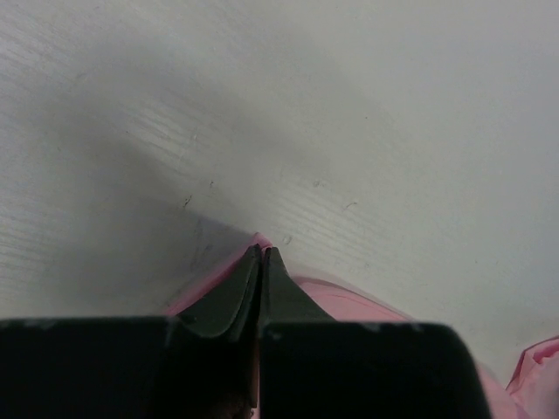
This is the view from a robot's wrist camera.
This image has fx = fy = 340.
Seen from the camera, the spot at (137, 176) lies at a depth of 12.3 cm.
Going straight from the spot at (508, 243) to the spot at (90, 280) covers 27.1 cm.
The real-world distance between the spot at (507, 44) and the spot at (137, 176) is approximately 21.2 cm.
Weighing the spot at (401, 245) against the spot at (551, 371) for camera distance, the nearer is the spot at (401, 245).
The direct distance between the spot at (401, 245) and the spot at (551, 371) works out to 28.8 cm.
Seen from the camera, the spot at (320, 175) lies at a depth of 15.9 cm.
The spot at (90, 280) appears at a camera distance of 12.5 cm.
